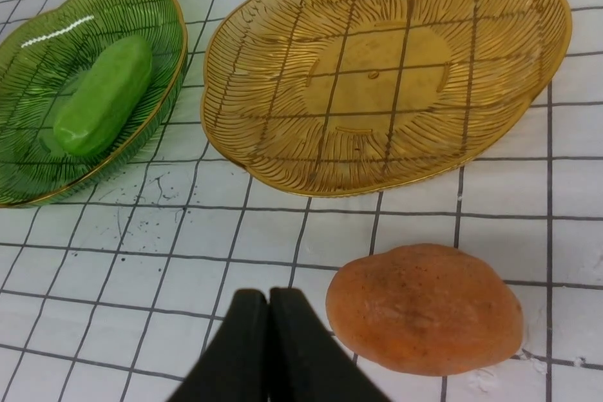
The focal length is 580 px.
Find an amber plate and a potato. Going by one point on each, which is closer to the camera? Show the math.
Amber plate: pixel (386, 55), depth ≈ 43.7 cm
Potato: pixel (424, 309), depth ≈ 26.6 cm
Compare the depths: 26.6 < 43.7
Answer: potato
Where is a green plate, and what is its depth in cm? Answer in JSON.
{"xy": [8, 165], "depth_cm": 53.8}
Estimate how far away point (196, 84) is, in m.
0.504
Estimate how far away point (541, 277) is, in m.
0.310
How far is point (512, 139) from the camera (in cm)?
36.0
